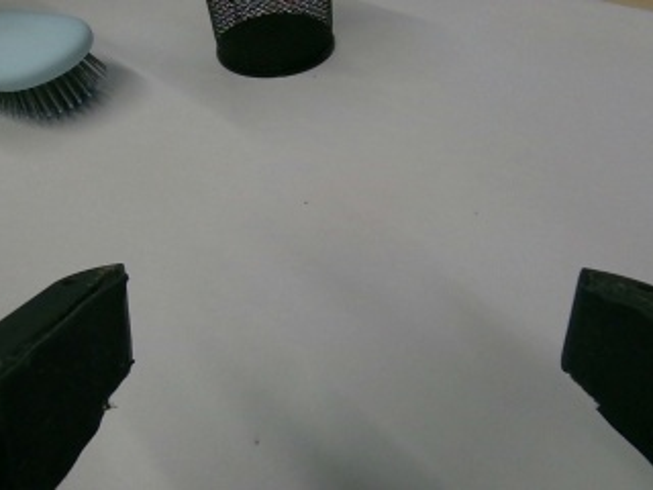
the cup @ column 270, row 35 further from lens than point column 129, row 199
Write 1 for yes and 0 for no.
1

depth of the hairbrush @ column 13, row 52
approx. 25 cm

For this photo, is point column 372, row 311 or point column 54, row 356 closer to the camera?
point column 54, row 356

